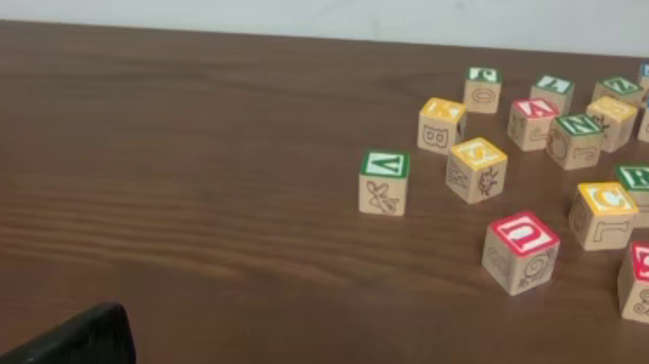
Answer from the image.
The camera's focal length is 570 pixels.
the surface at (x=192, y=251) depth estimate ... 355 millimetres
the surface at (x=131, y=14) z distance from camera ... 643 millimetres
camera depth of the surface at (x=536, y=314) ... 301 millimetres
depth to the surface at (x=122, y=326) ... 102 millimetres
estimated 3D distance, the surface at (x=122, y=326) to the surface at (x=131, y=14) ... 606 millimetres
